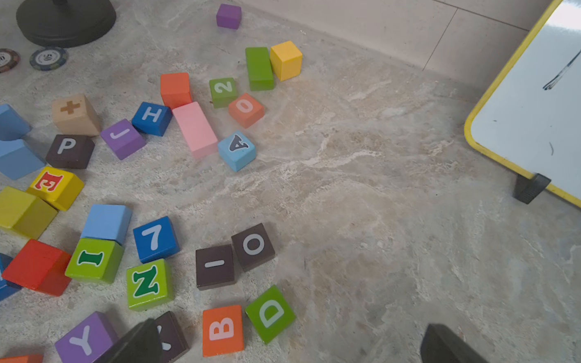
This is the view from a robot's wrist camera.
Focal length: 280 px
more distant of the point at [346, 53] / the point at [444, 348]: the point at [346, 53]
the point at [154, 268] distance from viewpoint: 8.8 inches
the point at [110, 133] depth estimate: 11.4 inches
the point at [80, 77] camera depth: 13.6 inches
spatial distance the point at [80, 77] to the point at [160, 203]: 8.3 inches
sensor-to-point at [218, 152] distance: 12.0 inches
lens-to-point at [160, 203] distance: 10.8 inches
point-to-point distance the point at [444, 348]–the point at [110, 133]: 12.9 inches
